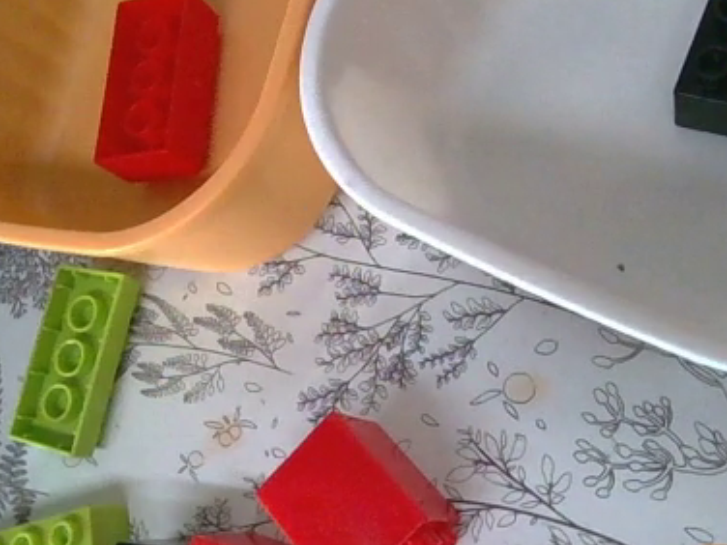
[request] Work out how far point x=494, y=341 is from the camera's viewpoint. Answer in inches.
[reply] The camera is 8.6 inches from point x=494, y=341.
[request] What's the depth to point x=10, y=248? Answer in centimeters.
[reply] It's about 30.6 centimeters away.
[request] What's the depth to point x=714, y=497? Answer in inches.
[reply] Around 7.3 inches.
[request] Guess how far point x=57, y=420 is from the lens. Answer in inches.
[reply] It's about 10.1 inches away.
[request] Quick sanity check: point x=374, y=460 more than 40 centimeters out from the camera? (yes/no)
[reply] no
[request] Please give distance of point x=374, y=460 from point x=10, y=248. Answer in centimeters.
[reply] roughly 19.5 centimeters
